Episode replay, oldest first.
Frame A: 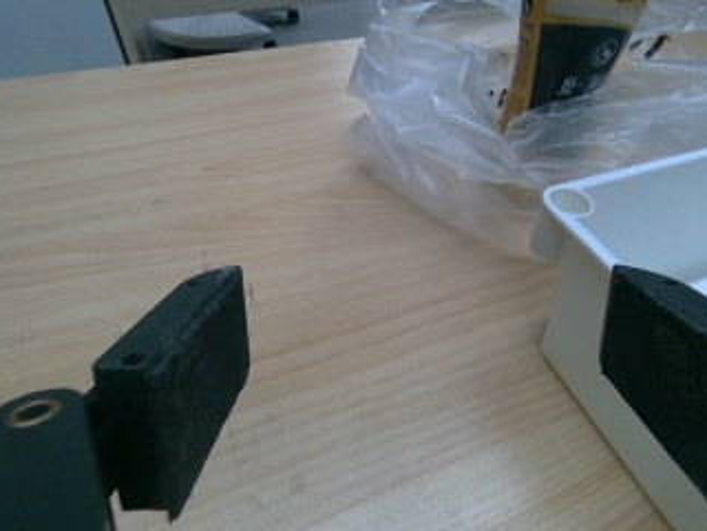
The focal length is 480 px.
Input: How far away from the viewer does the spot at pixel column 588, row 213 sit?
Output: 17.6 centimeters
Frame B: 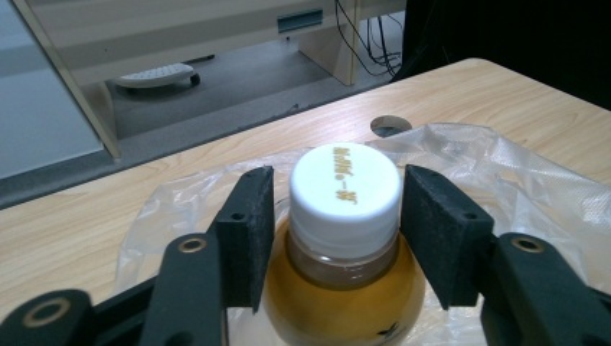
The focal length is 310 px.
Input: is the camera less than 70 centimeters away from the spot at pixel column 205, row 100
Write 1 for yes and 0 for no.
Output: 0
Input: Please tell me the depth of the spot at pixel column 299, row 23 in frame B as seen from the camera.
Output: 133.1 centimeters
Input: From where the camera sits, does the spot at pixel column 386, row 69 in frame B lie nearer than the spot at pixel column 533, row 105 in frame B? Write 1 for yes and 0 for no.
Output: 0
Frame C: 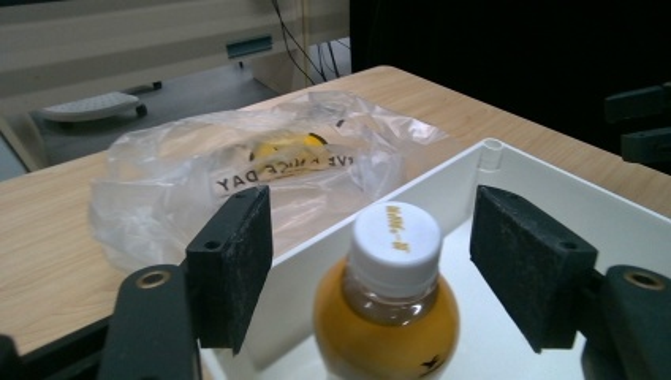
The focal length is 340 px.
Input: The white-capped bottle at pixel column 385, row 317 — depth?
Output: 11.5 centimeters
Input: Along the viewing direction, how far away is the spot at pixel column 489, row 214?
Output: 9.4 centimeters
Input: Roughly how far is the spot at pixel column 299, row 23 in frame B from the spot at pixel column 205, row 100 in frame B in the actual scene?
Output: 61.6 centimeters
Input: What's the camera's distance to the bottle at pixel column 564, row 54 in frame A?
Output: 22.8 centimeters
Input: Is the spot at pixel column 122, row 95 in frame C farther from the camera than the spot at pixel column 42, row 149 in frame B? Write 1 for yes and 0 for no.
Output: 1
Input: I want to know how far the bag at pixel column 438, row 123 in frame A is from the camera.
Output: 21.6 centimeters
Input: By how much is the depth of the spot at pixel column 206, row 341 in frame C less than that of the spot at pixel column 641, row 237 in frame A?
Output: 14.5 centimeters
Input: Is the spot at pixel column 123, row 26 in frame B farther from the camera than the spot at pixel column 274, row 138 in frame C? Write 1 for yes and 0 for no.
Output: 1
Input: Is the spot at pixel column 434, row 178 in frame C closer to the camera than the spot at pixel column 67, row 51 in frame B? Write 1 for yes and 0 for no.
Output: 1
